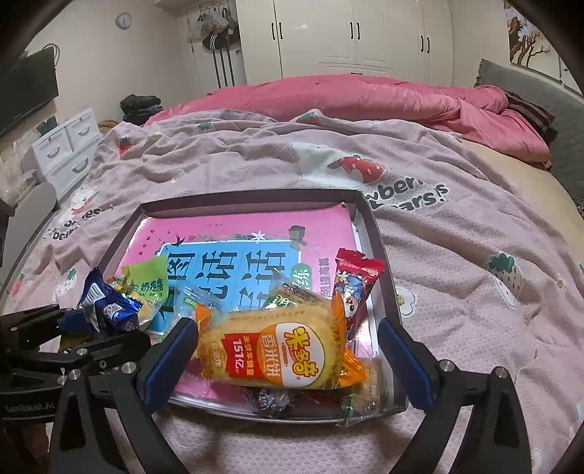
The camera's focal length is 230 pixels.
The camera is separated from point (446, 379) by 55 mm.
From point (446, 379) to point (294, 207) it is 237 mm.
Of the two, point (227, 342) and point (387, 110), the one nearest the camera is point (227, 342).
From the viewpoint of this photo, point (310, 234) is 238 mm away.
